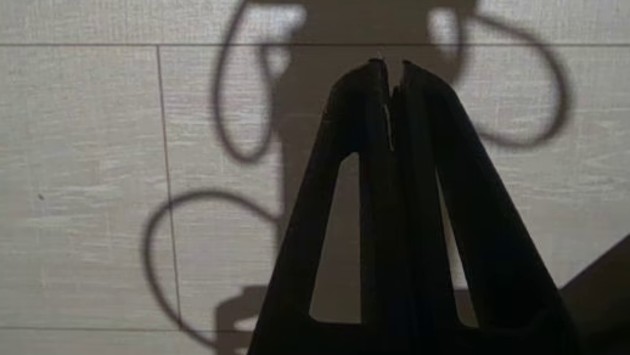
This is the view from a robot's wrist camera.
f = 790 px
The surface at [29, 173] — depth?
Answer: 48.3 cm
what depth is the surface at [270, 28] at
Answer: 44.1 cm
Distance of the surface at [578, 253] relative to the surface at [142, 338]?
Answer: 28.5 cm
